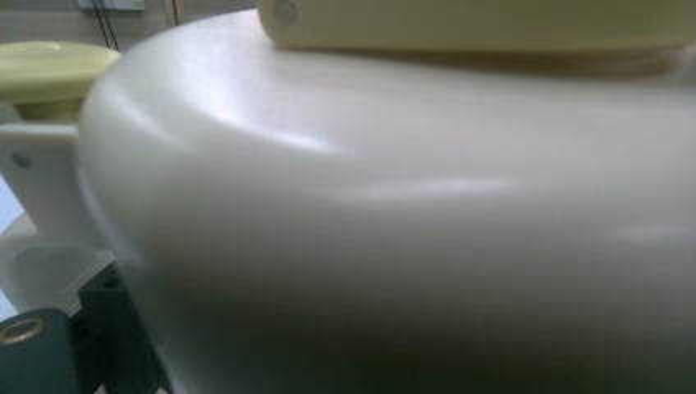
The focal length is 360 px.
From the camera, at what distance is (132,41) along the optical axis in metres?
1.159

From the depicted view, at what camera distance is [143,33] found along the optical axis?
116.7 cm

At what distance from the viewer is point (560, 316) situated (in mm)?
46

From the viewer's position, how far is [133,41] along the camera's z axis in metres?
1.162

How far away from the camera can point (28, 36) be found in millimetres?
996

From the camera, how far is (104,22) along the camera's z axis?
1.083m
